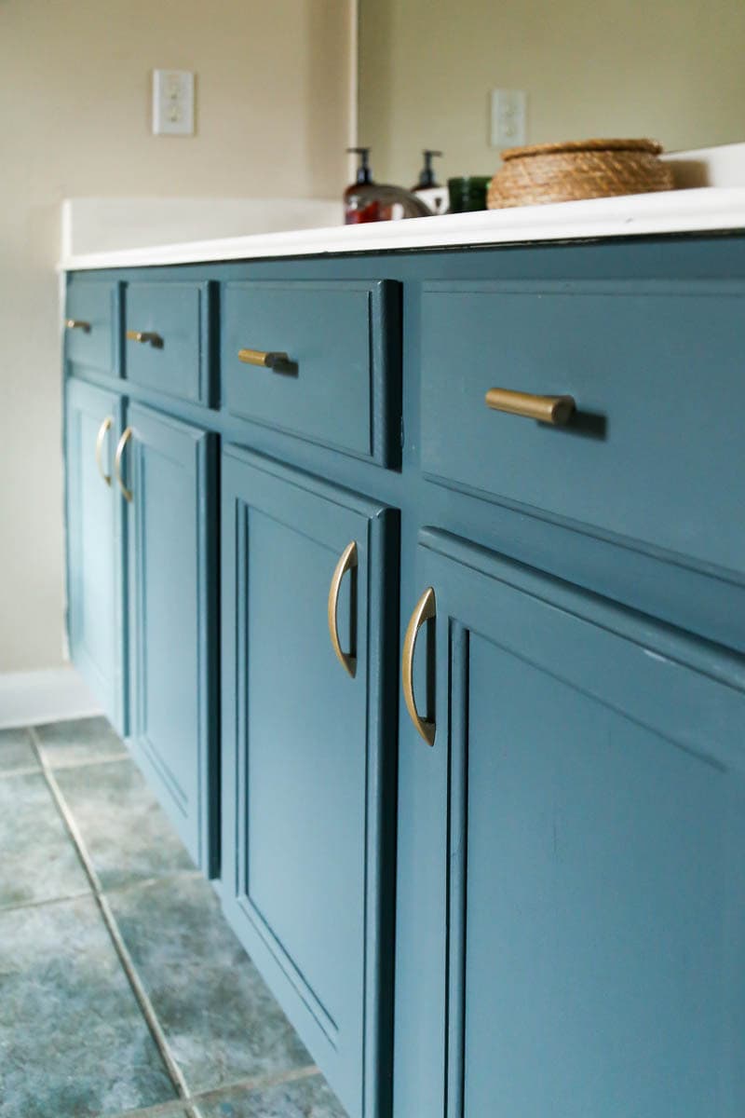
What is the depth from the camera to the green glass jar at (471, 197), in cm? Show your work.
Edges: (447, 193), (488, 193)
Physical span across the line of sight: about 6.1 cm
Apparent span = 488 - 447 = 41 px
Focal length: about 1250 px
Distance = focal length * physical span / apparent span = 1250 * 6.1 / 41 = 186.0 cm
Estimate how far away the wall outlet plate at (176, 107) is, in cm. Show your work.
Edges: (173, 69), (173, 136)
Physical span across the line of sight: about 13.3 cm
Apparent span = 136 - 69 = 67 px
Distance = focal length * physical span / apparent span = 1250 * 13.3 / 67 = 248.1 cm
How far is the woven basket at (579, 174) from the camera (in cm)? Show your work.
Edges: (487, 189), (671, 169)
Physical span across the line of sight: about 21.9 cm
Apparent span = sqrt((671 - 487)^2 + (189 - 169)^2) = 185 px
Distance = focal length * physical span / apparent span = 1250 * 21.9 / 185 = 148.0 cm
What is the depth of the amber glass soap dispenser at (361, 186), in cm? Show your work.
Edges: (358, 147), (362, 223)
Physical span across the line of sight: about 12.7 cm
Apparent span = sqrt((362 - 358)^2 + (223 - 147)^2) = 76 px
Distance = focal length * physical span / apparent span = 1250 * 12.7 / 76 = 208.9 cm
